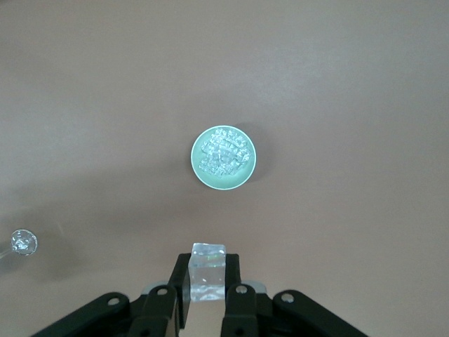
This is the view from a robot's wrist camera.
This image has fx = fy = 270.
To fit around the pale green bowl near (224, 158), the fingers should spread 0.140m.
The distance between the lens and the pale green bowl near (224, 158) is 0.593m.
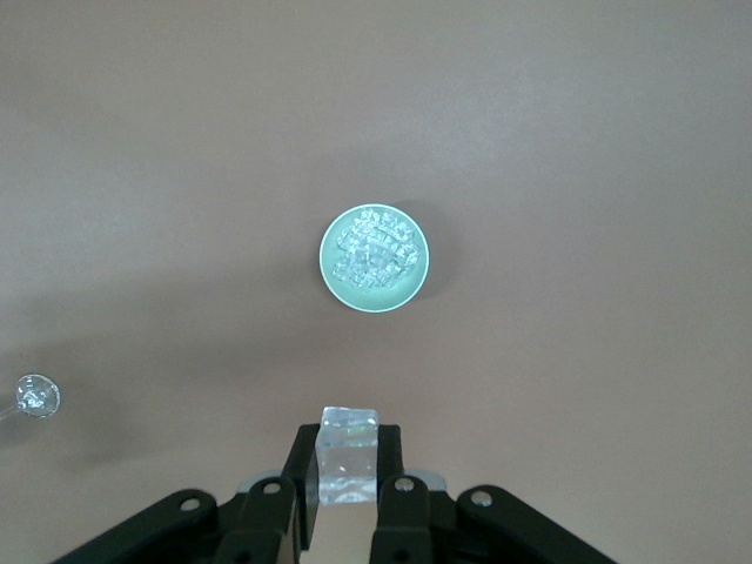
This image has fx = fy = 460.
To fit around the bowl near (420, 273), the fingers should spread 0.139m.
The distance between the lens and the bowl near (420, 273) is 0.578m.
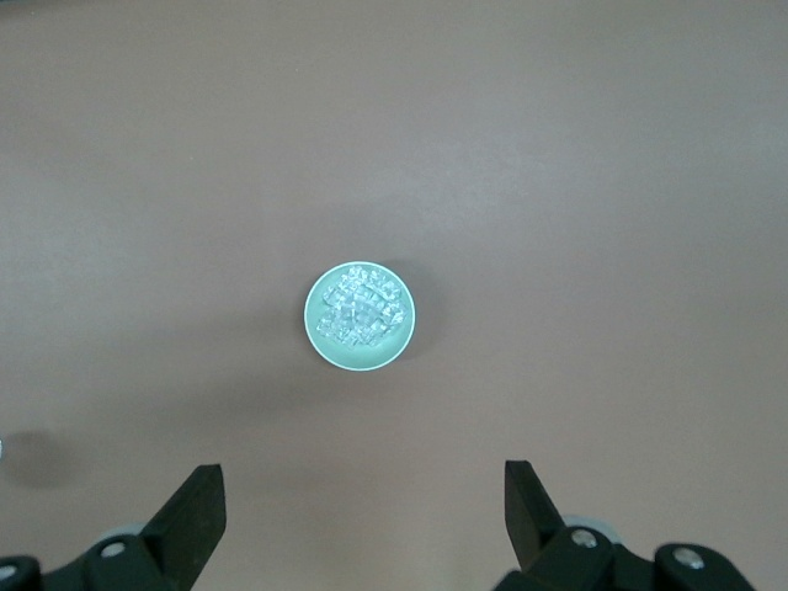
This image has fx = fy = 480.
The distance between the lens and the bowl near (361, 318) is 0.613m.
